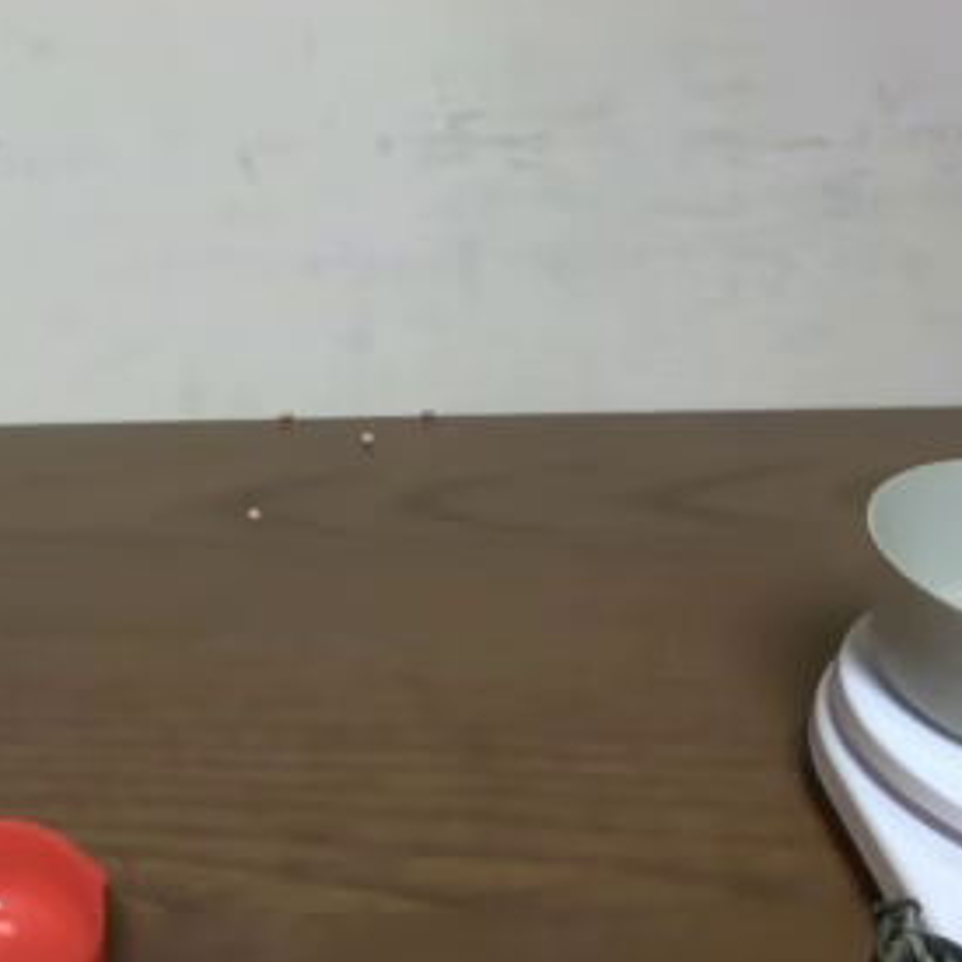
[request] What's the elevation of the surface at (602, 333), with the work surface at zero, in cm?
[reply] 4.2
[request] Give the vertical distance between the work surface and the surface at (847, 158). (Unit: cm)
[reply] 12.7
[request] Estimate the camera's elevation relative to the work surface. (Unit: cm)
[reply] 24.1
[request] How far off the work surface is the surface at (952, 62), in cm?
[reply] 17.0
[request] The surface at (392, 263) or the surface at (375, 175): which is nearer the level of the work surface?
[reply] surface at (392, 263)
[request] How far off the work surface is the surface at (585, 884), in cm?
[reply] 0.0
